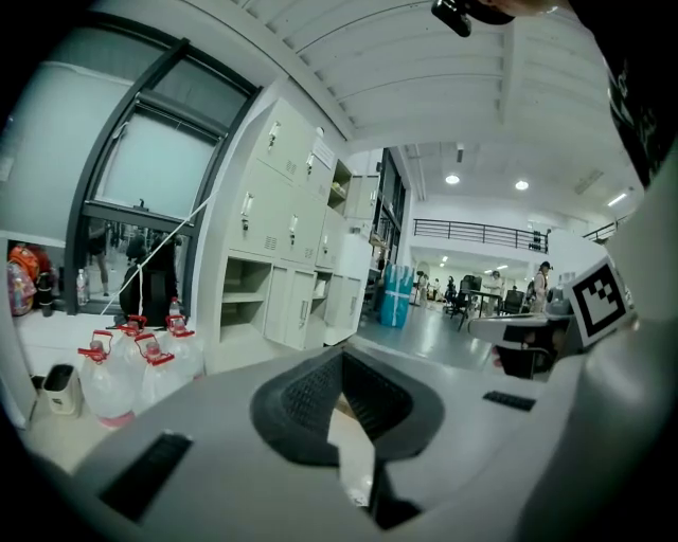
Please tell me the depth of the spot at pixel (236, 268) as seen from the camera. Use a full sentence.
Measured from the camera, the spot at pixel (236, 268) is 1.020 metres away.

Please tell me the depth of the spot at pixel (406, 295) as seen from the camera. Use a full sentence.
Measured from the camera, the spot at pixel (406, 295) is 2.143 metres away.

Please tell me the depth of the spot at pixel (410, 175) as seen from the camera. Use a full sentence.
Measured from the camera, the spot at pixel (410, 175) is 5.250 metres away.

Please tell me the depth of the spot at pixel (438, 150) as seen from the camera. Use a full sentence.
Measured from the camera, the spot at pixel (438, 150) is 3.944 metres away.

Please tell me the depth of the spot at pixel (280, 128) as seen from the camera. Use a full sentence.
Measured from the camera, the spot at pixel (280, 128) is 0.679 metres away.

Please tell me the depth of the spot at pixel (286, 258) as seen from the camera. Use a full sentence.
Measured from the camera, the spot at pixel (286, 258) is 0.898 metres away.

